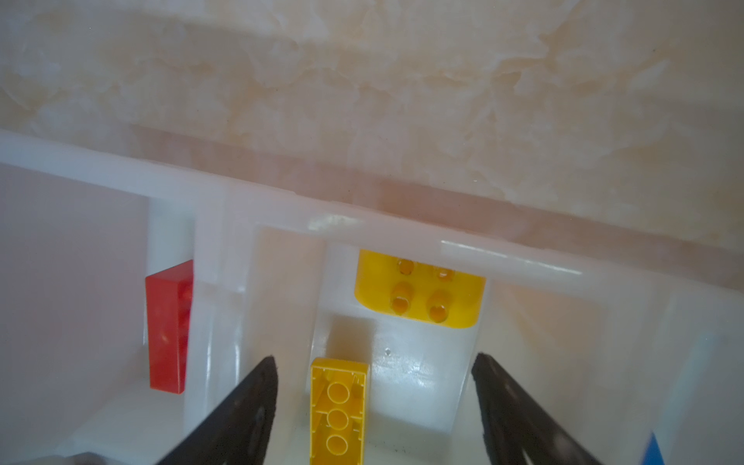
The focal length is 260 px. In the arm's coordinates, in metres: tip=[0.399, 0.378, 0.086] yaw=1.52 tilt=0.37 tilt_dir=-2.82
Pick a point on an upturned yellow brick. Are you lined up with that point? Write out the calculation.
Upturned yellow brick: at (338, 405)
Going straight down, the gripper lands at: (387, 297)
Offset right in the image ~ -0.026 m
Offset up in the image ~ -0.053 m
Image right, in the arm's axes = (cos(yaw), sin(yaw)) = (cos(1.52), sin(1.52)) = (0.051, 0.999)
Image up, in the arm's axes = (-sin(yaw), cos(yaw)) = (-0.999, 0.051)
Move = offset right * image right + offset up * image up = -0.026 * (0.051, 0.999) + (-0.053) * (-0.999, 0.051) = (0.052, -0.029) m
Target = tip + move = (0.399, 0.378) + (0.052, -0.029) = (0.451, 0.349) m
Distance to move = sqrt(0.052**2 + (-0.029)**2) = 0.060 m
Lined up (within 0.02 m)? 0.060 >= 0.02, so no
